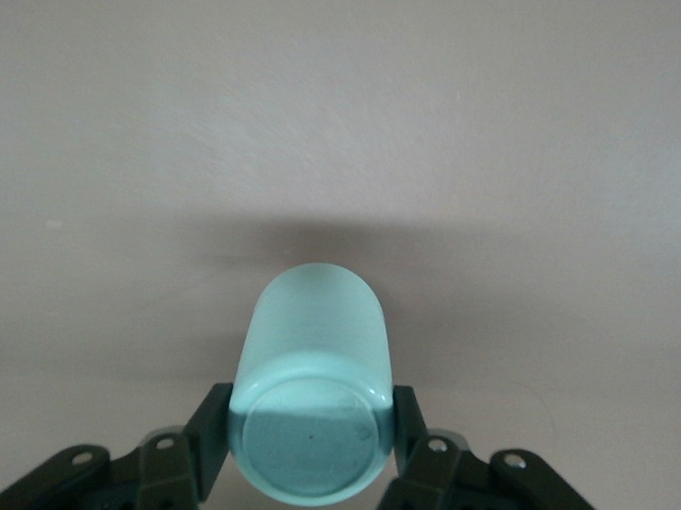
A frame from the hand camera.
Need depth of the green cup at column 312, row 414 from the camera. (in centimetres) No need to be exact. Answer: approximately 13 centimetres
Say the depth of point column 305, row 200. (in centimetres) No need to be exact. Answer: approximately 25 centimetres
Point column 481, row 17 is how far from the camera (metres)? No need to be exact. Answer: approximately 0.24 metres
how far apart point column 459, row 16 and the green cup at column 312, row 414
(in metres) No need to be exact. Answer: approximately 0.23 metres
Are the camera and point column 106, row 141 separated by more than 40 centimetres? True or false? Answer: false
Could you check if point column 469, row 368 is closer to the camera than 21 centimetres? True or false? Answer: false
